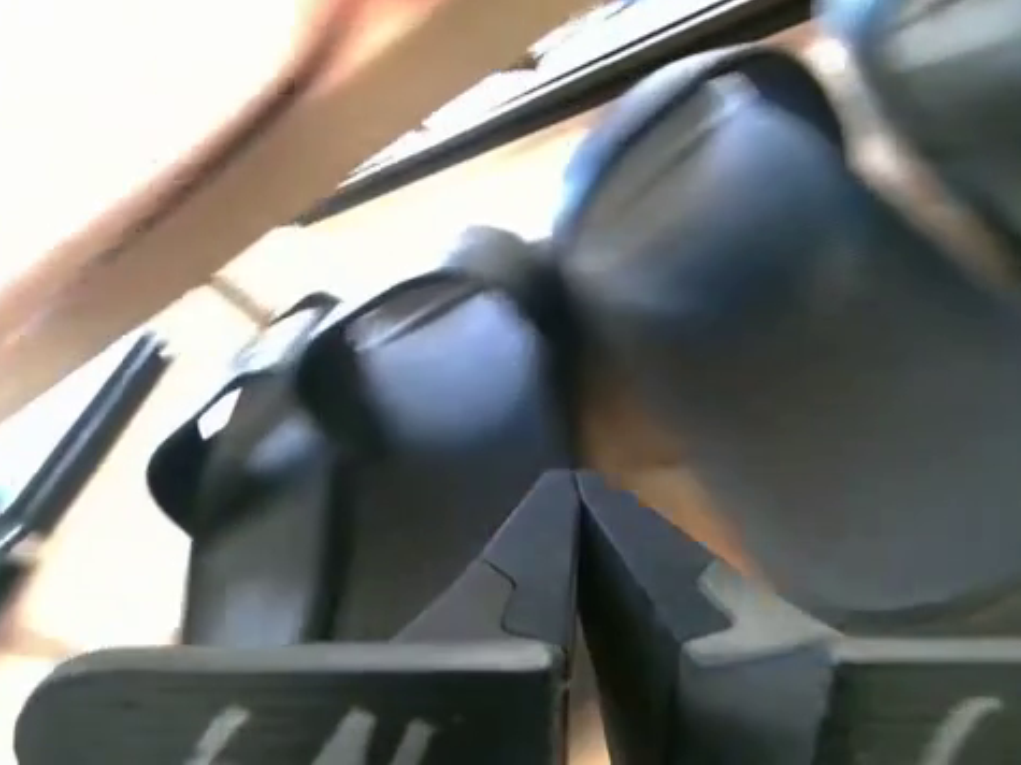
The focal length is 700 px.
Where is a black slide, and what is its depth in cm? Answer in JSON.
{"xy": [933, 452], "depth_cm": 16.4}
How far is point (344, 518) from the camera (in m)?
0.26
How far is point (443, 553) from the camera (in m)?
0.22
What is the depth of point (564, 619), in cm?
6.2
